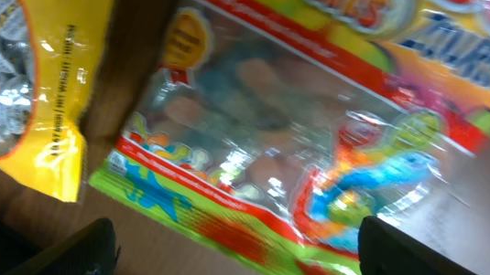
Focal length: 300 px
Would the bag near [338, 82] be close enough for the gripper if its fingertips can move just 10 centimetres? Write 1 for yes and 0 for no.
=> 1
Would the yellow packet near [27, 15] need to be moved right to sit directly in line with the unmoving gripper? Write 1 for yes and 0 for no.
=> 1
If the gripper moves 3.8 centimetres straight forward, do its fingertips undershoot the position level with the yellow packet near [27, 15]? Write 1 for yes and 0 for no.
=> 1
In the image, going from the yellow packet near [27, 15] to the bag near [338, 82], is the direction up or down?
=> down
